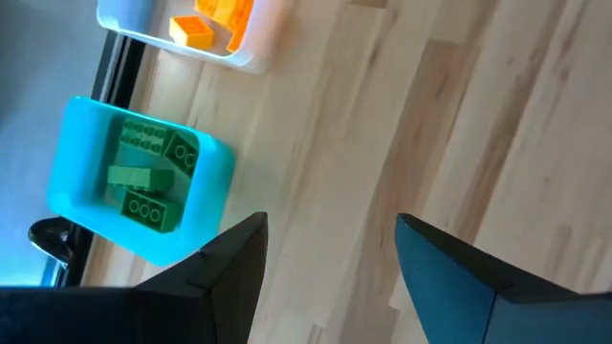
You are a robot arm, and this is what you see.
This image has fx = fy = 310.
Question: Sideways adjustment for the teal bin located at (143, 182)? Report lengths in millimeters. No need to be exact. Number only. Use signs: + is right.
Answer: -190

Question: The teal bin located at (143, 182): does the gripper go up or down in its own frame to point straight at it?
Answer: down

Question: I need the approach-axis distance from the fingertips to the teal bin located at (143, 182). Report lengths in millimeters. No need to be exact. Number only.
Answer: 216

